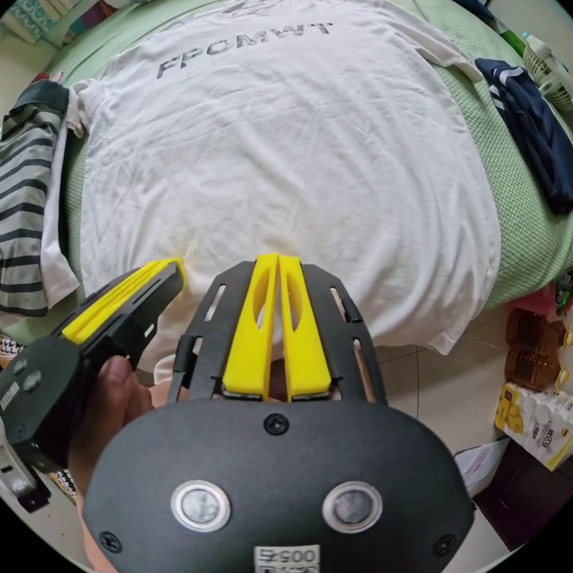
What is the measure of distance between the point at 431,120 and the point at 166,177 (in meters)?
0.331

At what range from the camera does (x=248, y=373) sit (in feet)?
0.214

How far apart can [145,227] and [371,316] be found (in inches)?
10.91

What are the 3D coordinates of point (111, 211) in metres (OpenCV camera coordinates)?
(-0.244, -0.099, 0.220)

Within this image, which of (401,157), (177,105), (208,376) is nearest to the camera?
(208,376)

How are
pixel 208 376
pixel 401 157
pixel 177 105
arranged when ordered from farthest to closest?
pixel 177 105
pixel 401 157
pixel 208 376

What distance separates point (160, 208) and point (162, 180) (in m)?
0.037

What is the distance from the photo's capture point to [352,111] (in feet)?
0.573

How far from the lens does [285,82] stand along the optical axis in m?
0.181

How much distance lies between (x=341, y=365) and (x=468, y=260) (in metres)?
0.215

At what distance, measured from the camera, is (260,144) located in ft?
0.633

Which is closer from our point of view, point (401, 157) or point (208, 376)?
point (208, 376)

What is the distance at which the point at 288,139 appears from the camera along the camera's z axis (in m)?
0.189

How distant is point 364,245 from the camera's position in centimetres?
18.8

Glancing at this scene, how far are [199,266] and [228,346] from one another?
0.520 feet

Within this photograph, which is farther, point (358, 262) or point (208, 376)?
point (358, 262)

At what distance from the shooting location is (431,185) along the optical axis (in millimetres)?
172

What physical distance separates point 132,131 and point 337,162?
300 millimetres

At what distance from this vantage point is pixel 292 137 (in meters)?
0.188

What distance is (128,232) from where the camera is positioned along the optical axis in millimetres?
219

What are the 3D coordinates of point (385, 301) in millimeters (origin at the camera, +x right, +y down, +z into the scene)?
(99, 16, 200)

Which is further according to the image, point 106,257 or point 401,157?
point 106,257

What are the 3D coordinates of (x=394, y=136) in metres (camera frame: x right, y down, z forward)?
(0.117, -0.155, 0.172)
